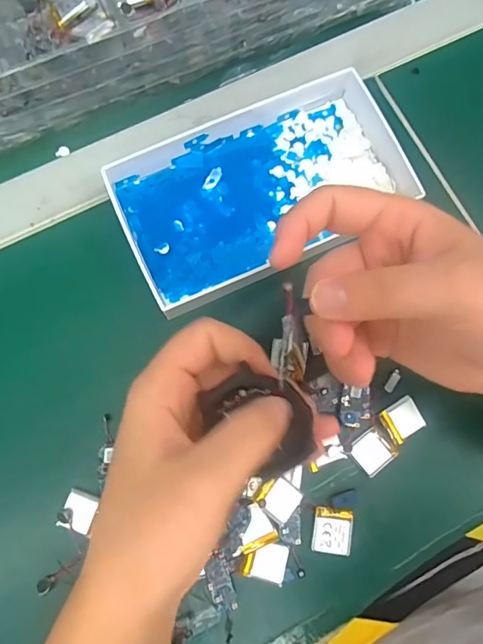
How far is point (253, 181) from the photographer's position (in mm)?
304

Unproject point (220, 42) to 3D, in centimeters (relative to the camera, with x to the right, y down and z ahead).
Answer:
(-1.4, -18.6, 30.9)

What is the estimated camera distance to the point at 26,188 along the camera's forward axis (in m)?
0.301

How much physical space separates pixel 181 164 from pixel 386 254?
16.1 centimetres

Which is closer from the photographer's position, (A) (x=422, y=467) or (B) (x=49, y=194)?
(A) (x=422, y=467)

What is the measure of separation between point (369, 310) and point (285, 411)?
5.2 cm

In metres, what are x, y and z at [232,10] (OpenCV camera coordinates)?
(-0.005, -0.195, 0.290)

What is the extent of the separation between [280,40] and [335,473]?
0.960 ft

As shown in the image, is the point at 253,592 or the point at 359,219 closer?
the point at 359,219

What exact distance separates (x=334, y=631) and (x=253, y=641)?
0.045 meters

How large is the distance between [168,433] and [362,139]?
0.237 meters

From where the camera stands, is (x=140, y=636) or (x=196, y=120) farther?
(x=196, y=120)

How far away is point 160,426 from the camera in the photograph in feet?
0.604

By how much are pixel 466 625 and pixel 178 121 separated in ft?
1.156

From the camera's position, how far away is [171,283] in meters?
0.289

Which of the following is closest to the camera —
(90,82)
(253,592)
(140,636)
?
(140,636)

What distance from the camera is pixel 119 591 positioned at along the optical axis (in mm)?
168

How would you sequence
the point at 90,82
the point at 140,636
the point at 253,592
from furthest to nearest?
the point at 90,82, the point at 253,592, the point at 140,636

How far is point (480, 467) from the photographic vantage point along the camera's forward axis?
0.270m

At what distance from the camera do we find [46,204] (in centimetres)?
29.9

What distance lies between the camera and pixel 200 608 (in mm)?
254

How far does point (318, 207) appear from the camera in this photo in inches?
7.57

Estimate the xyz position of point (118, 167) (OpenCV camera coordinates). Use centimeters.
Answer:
(-7.8, -9.8, 29.4)
